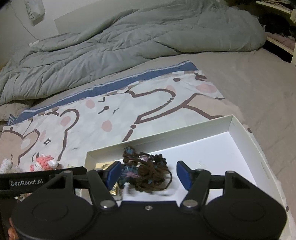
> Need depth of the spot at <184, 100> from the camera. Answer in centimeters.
36.7 cm
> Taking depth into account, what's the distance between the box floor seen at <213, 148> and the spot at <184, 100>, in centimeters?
15.7 cm
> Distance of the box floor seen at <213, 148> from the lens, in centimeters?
26.1 cm
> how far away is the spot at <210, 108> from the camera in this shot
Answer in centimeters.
32.8 cm
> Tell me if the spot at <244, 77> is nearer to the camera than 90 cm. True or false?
true
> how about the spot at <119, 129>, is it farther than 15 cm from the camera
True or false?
true
